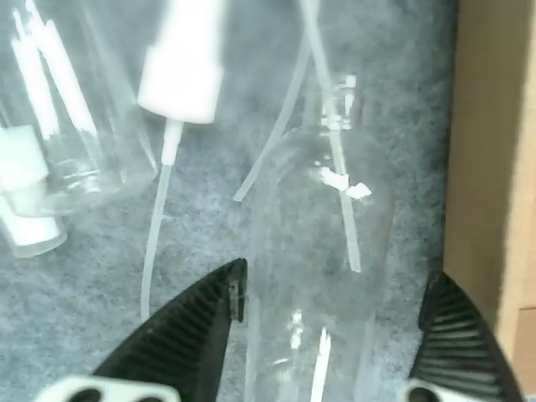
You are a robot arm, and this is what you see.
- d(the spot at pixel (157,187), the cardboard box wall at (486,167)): 11 cm
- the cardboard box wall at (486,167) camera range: 11 cm
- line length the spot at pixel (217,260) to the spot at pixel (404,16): 11 cm
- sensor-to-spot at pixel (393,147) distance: 13 cm
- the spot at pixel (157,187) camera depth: 14 cm
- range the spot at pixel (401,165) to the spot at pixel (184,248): 9 cm
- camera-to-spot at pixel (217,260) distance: 15 cm
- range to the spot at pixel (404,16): 12 cm
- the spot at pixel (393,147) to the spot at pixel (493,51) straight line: 4 cm
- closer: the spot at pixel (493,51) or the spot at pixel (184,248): the spot at pixel (493,51)
